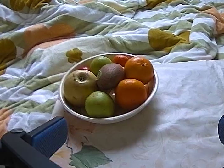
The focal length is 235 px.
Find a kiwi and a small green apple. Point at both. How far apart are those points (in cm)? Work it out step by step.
Kiwi: pixel (111, 77), depth: about 41.4 cm
Small green apple: pixel (99, 104), depth: about 38.4 cm
Offset across the image: about 4.8 cm
Depth offset = 41.4 - 38.4 = 3.0 cm
Total distance = sqrt(offset across the image^2 + depth offset^2) = sqrt(4.8^2 + 3.0^2) = 5.7 cm
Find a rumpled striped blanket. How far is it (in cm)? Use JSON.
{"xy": [111, 27], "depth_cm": 102.7}
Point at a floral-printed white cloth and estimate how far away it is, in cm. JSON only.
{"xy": [220, 96], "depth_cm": 44.4}
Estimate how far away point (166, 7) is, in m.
1.209
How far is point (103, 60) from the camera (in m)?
0.474
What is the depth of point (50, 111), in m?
0.657
